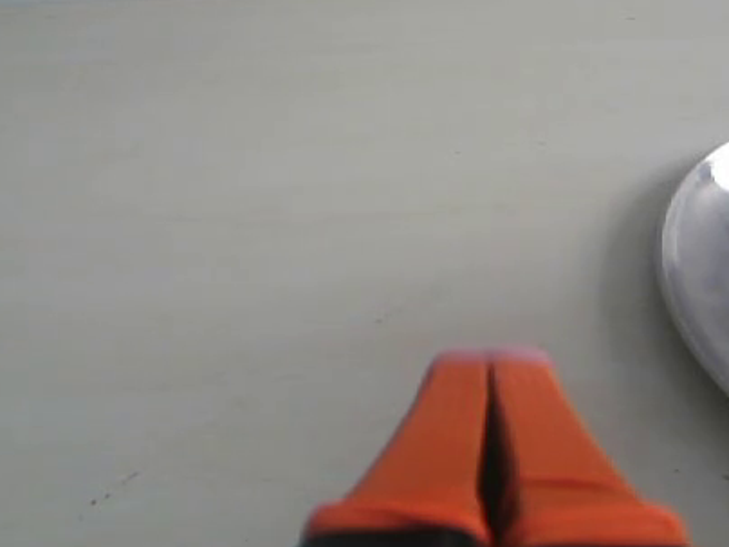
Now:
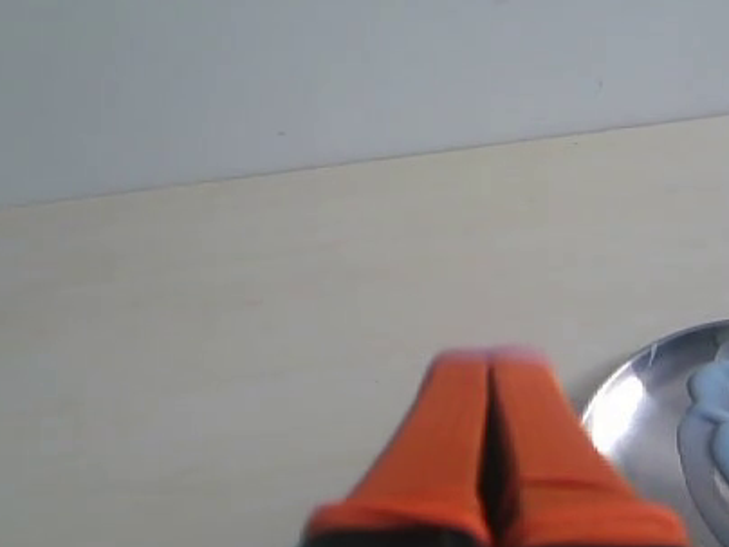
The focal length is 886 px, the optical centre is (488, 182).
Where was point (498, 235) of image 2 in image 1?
[592, 44]
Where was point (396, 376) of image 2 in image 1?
[477, 149]
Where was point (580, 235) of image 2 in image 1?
[681, 48]
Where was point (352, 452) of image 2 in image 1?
[428, 206]
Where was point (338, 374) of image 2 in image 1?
[416, 144]
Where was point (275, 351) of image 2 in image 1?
[351, 122]
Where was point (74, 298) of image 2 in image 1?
[149, 70]
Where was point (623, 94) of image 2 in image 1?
out of view
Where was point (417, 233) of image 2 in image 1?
[505, 38]
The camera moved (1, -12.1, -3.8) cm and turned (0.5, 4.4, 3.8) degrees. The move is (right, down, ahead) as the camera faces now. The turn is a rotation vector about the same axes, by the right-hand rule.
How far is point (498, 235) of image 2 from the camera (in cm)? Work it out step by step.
In image 1: (592, 44)
Lens distortion: small
Without the rotation = (592, 44) rotated by (-0.5, -4.4, -3.8) degrees = (514, 48)
Disparity in y = 48 - 235 = -187 px
Pixels from centre = 48 - 182 = -134 px
Depth = (focal length × move down - pixels from centre × move ahead) / disparity = (886 × (-12.1) - (-134) × (-3.8)) / (-187) = (-10720.6 - 509.2) / (-187) = -11229.8 / (-187) = 60.1 cm
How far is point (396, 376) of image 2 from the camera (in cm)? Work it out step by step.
In image 1: (477, 149)
Lens distortion: small
Without the rotation = (477, 149) rotated by (-0.5, -4.4, -3.8) degrees = (407, 160)
Disparity in y = 160 - 376 = -216 px
Pixels from centre = 160 - 182 = -22 px
Depth = (focal length × move down - pixels from centre × move ahead) / disparity = (886 × (-12.1) - (-22) × (-3.8)) / (-216) = (-10720.6 - 83.6) / (-216) = -10804.2 / (-216) = 50.0 cm
